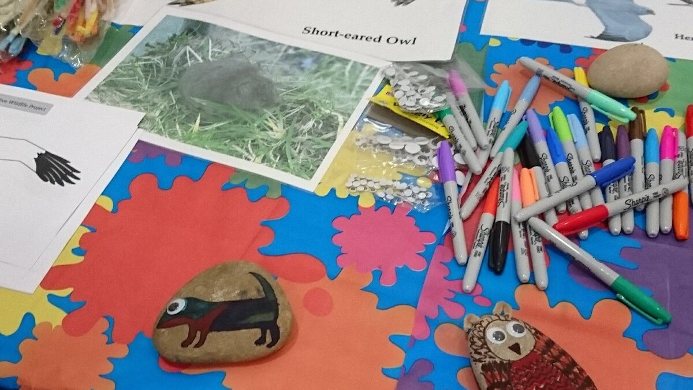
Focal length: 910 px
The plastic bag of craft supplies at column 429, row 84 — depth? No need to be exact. Approx. 78 cm.
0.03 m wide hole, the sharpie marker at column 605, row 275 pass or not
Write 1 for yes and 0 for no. 1
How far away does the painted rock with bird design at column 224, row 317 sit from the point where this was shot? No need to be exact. Approx. 63 cm.
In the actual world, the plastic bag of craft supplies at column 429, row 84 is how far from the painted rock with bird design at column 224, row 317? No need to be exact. Approx. 28 cm.
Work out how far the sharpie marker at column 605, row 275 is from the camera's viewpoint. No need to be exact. Approx. 66 cm.
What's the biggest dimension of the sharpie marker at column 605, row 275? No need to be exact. Approx. 12 cm.
